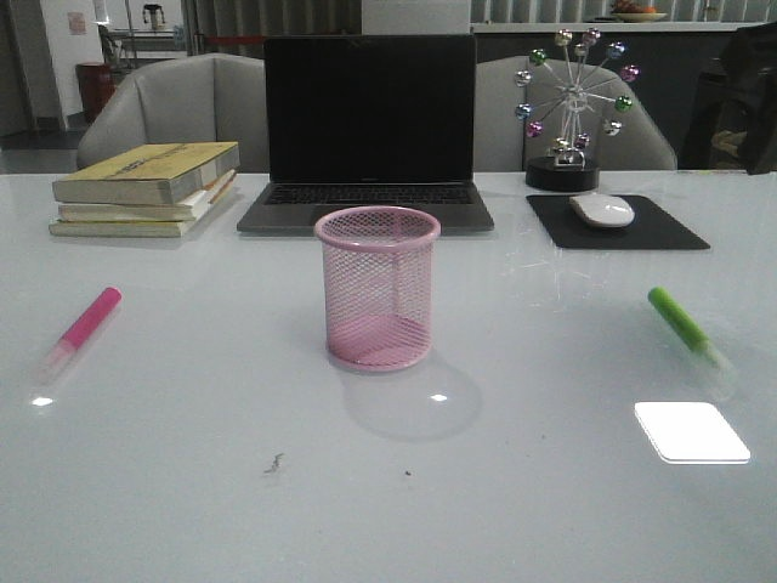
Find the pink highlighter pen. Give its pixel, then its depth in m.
(106, 301), 0.512 m
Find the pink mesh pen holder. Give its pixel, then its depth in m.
(379, 259), 0.394 m
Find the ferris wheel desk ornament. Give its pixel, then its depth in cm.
(565, 168), 87.7 cm
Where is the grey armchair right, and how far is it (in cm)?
(531, 107), 113.9 cm
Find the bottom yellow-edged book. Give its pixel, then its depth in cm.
(86, 227), 69.7 cm
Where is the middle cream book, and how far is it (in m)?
(188, 209), 0.697 m
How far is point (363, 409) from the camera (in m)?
0.397
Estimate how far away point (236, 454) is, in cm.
35.6
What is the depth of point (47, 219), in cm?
77.7
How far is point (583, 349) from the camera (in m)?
0.465
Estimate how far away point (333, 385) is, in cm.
42.3
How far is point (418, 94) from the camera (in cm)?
85.7
